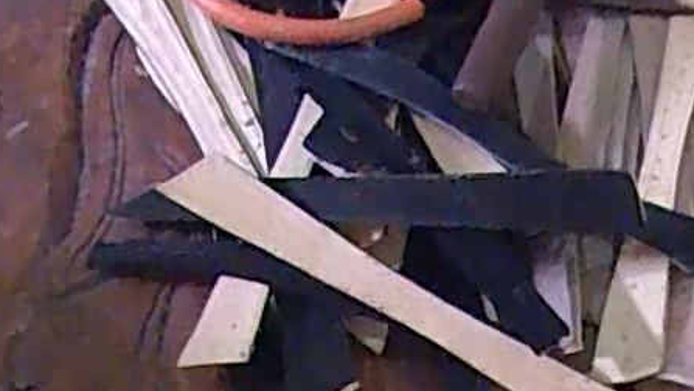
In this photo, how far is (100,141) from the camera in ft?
1.261

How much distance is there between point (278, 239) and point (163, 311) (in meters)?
0.052

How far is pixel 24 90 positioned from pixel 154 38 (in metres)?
0.069

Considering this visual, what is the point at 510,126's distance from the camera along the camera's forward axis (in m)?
0.350

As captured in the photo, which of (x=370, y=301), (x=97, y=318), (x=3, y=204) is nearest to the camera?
(x=370, y=301)

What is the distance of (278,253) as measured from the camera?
1.007 feet

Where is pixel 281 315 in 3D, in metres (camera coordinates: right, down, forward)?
(-0.021, 0.039, 0.311)

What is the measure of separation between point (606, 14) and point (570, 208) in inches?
4.55

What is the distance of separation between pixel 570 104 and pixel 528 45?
0.034 meters

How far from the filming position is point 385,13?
0.360 m

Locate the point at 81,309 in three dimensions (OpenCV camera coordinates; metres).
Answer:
(-0.093, 0.040, 0.339)

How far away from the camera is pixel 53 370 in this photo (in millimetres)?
324

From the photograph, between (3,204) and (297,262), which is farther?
(3,204)

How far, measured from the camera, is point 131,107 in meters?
0.390

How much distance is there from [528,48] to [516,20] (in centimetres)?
1.1

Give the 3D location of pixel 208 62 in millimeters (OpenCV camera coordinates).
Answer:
(-51, -49, 360)

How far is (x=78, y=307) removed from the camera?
34.0cm

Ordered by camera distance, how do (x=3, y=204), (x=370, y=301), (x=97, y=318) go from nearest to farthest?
(x=370, y=301)
(x=97, y=318)
(x=3, y=204)

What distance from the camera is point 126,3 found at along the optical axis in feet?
1.243

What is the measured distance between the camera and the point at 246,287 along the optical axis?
314 millimetres

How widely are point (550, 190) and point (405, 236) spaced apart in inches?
1.91

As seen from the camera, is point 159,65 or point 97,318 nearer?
point 97,318

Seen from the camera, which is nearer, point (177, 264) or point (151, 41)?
point (177, 264)
